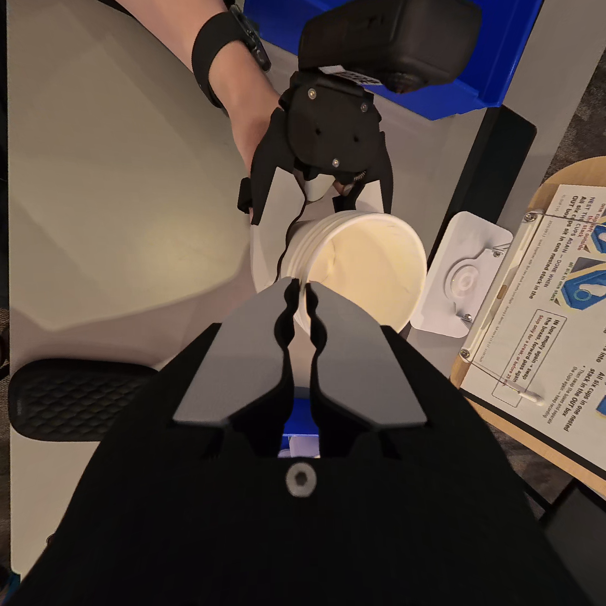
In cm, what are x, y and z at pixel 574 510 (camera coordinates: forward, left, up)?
(68.3, -73.0, -55.8)

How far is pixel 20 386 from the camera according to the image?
32.6 centimetres

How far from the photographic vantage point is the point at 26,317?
321 millimetres

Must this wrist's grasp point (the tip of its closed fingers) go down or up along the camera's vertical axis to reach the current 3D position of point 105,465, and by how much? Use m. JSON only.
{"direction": "down", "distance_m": 0.044}

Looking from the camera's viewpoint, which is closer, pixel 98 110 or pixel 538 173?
pixel 98 110

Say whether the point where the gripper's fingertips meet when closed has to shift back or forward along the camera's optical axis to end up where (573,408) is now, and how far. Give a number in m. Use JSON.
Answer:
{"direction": "forward", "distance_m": 0.144}

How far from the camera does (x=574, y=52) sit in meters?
0.408

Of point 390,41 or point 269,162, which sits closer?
point 390,41

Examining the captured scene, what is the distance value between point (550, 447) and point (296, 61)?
558mm

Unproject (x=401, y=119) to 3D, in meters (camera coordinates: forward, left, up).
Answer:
(0.369, -0.143, 0.267)

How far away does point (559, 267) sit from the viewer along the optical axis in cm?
30.0

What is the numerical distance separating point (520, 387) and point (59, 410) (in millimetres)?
612

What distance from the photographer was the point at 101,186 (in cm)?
30.1

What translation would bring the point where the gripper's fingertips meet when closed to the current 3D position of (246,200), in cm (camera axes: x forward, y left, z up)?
(5.0, 4.3, 6.8)

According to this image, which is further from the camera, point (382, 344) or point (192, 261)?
point (192, 261)

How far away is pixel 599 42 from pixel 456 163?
30.5 cm

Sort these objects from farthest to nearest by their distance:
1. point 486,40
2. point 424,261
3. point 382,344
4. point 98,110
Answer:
point 486,40 > point 98,110 > point 424,261 > point 382,344

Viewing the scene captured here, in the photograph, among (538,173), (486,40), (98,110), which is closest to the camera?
(98,110)

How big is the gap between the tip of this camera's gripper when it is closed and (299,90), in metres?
0.123

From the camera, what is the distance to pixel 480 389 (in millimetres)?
352

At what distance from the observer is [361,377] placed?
0.244 feet

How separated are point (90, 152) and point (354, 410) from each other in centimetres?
39.3

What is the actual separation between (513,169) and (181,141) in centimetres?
53.7

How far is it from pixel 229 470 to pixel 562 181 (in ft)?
1.481

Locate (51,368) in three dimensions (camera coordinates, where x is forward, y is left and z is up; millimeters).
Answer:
(333, 329, -86)

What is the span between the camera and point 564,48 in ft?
1.317

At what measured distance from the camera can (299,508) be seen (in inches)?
1.76
